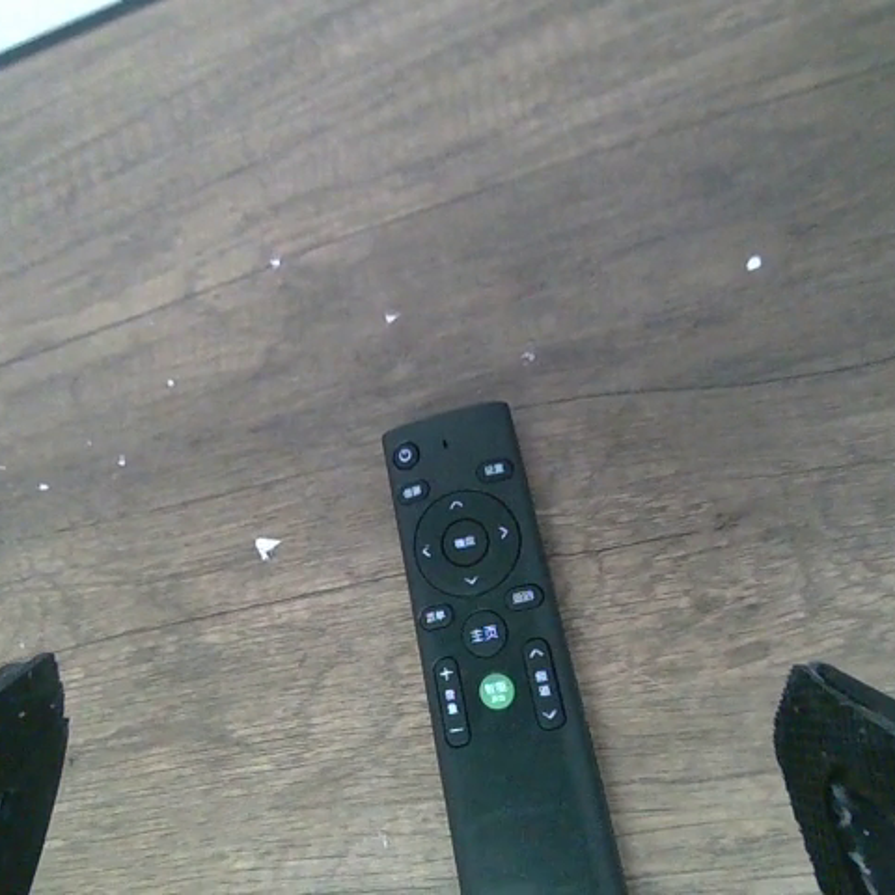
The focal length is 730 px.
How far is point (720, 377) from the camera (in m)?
0.212
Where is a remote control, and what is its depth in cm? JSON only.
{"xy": [528, 812], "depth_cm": 17.7}
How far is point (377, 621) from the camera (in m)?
0.216
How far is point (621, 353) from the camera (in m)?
0.222
